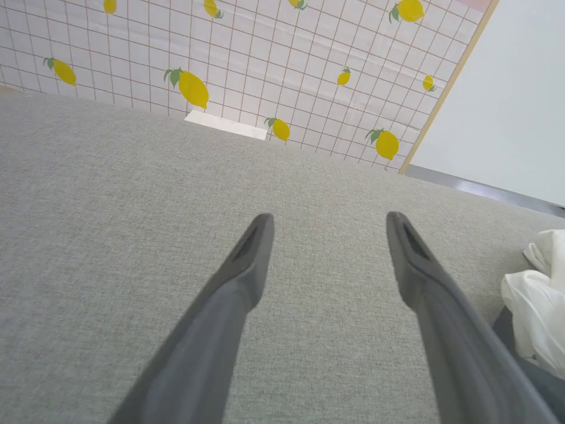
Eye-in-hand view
Looking at this photo, is the spot at (x=150, y=184) or the spot at (x=19, y=27) farther from where the picture was taken?
Answer: The spot at (x=19, y=27)
Which sits closer to the camera, the spot at (x=36, y=174) or the spot at (x=518, y=139), in this frame?
Answer: The spot at (x=36, y=174)
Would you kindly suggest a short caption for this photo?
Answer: Gripper over a bare tabletop
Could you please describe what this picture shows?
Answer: Two dark gripper fingers reach over a mostly empty speckled surface, with a lemon-patterned tiled backdrop behind it and a crumpled white item at the right edge.
Is the tiled lemon-print wall panel at (x=238, y=64) less than 500 millimetres from the camera?
Answer: Nope
Length of the straight line joining the spot at (x=150, y=184) and the spot at (x=318, y=351)? I need it in millimetres. Roughly is fine. Don't use digits.
Answer: One hundred eighty-nine millimetres
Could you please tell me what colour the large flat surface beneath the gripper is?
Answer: Grey
